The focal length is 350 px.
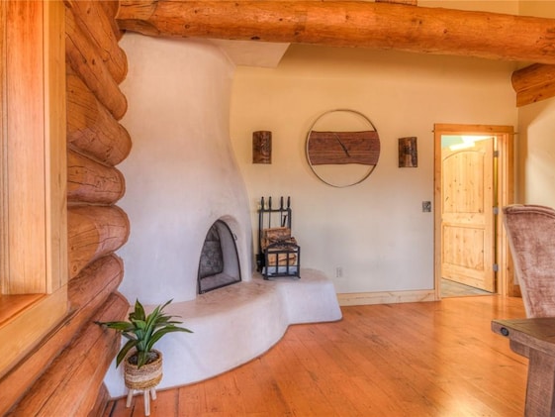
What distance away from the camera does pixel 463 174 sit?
16.6 ft

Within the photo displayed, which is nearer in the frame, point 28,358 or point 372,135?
point 28,358

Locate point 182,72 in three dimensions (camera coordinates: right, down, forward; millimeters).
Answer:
(-718, -1027, 2688)

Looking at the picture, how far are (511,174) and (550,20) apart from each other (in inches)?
81.9

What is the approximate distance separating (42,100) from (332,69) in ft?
10.8

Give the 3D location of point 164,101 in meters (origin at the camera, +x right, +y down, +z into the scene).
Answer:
(-0.82, -0.78, 2.59)

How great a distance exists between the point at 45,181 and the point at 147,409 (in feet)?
4.86

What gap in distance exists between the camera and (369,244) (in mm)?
4072

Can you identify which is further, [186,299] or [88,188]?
[186,299]

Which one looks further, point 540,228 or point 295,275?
point 295,275

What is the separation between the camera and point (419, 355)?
2.70 m

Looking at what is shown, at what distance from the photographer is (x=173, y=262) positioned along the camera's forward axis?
8.40ft

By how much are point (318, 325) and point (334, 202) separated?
4.50ft

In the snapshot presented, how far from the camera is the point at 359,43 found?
2597mm

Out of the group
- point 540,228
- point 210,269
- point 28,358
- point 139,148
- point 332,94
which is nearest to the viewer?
point 28,358

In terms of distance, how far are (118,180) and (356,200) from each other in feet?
8.58

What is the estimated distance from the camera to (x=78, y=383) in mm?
1352

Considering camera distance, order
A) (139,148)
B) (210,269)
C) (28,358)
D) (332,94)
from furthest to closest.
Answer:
(332,94) > (210,269) > (139,148) > (28,358)

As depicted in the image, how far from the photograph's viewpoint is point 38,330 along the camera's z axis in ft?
3.54

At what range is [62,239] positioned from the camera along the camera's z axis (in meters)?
1.25

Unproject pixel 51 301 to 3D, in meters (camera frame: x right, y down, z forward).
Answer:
(-0.74, 0.30, 1.17)

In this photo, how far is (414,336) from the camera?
3.08 m

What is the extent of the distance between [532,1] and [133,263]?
4.34 meters
